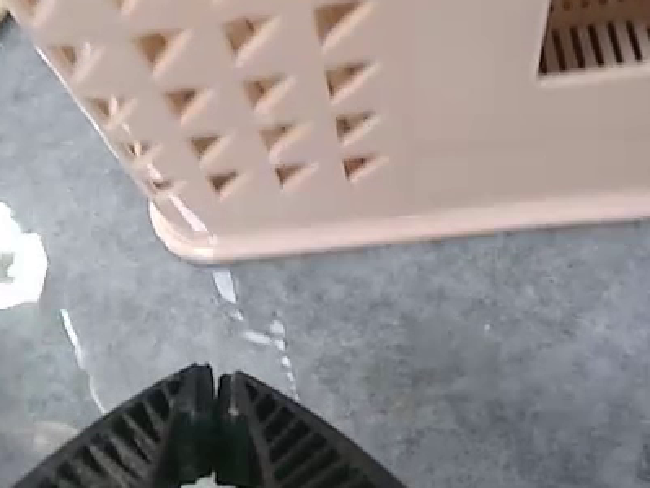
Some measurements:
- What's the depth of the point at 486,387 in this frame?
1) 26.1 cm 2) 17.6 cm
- 2) 17.6 cm
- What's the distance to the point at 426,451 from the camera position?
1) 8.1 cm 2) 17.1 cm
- 2) 17.1 cm
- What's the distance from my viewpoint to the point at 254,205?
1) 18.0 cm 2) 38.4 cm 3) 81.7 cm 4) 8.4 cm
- 1) 18.0 cm
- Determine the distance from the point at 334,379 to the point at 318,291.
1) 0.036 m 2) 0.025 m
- 2) 0.025 m
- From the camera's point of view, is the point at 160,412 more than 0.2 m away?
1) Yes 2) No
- 2) No
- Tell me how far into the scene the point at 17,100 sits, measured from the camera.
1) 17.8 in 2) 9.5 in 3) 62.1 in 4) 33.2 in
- 2) 9.5 in
